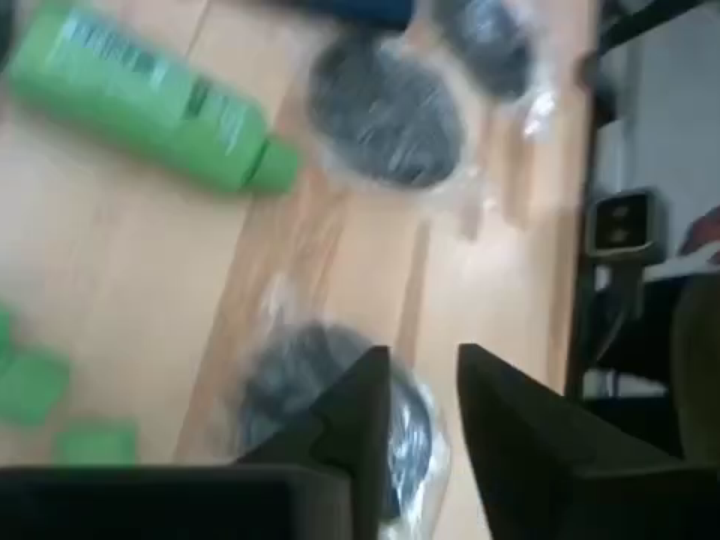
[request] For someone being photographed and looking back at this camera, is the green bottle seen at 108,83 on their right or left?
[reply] right
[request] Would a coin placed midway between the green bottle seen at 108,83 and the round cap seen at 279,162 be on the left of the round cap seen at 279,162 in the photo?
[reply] yes
